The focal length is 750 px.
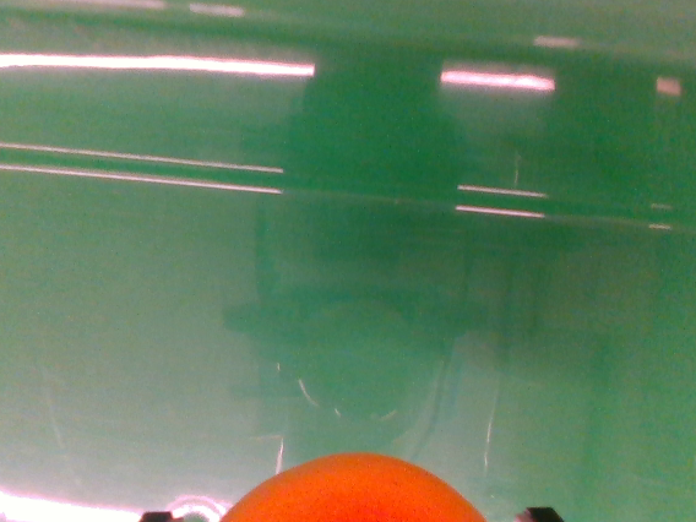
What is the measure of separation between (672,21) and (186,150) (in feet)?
0.519

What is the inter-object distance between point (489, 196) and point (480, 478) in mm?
94

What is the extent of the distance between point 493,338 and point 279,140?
95 millimetres

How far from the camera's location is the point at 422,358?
0.246 meters

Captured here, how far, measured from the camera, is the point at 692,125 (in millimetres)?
239

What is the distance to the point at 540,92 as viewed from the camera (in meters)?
0.239

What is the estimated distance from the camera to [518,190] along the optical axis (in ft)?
0.790

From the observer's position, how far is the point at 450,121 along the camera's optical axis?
240 mm

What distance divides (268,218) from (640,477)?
149 millimetres

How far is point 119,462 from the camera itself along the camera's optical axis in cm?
25.0

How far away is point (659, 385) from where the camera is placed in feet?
0.806

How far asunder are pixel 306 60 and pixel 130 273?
0.089 m

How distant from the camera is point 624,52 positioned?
237mm

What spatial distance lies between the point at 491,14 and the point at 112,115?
4.89 inches

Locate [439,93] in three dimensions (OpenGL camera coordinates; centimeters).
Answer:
(2.9, 5.3, -23.9)

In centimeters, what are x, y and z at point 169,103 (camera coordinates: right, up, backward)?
(-5.7, 5.0, -24.0)

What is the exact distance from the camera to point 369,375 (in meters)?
0.247

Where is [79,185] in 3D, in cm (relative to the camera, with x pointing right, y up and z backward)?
(-8.6, 2.4, -24.3)
